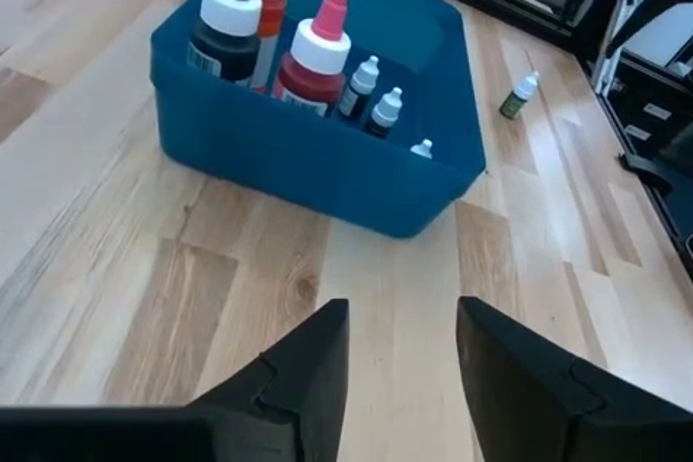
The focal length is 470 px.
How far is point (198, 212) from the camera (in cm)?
25.9
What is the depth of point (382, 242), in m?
0.298
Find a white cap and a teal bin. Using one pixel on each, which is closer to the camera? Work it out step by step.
White cap: at (230, 15), depth ≈ 22.0 cm
Teal bin: at (297, 155), depth ≈ 26.0 cm
Depths: 22.0 < 26.0
Answer: white cap
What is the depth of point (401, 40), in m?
0.454
